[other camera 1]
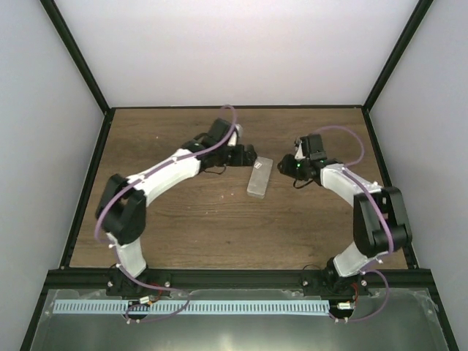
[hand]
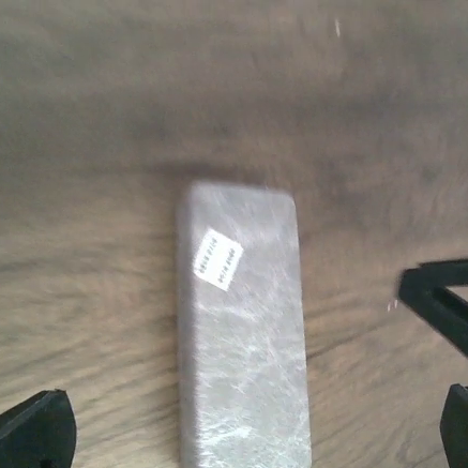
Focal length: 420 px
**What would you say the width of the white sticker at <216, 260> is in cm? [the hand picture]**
approx. 2.2 cm

